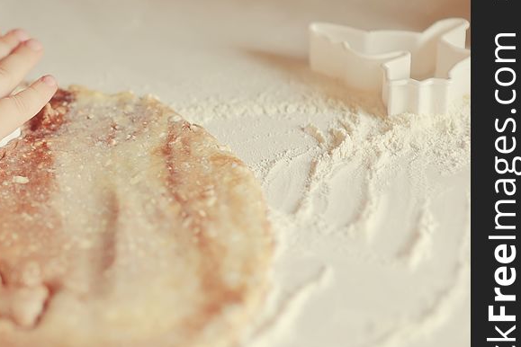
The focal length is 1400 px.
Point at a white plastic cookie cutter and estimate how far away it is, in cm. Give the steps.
Location: (397, 63)
Edge pixels: (309, 48), (469, 74)
Apparent span = √((469 - 309)² + (74 - 48)²) = 162 px
Real span ≈ 7.0 cm
Distance from the camera = focal length × real span / apparent span = 1400 × 7.0 / 162 = 60.5 cm
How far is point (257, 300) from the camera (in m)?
0.498
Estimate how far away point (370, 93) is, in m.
0.602
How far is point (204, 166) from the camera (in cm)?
55.0
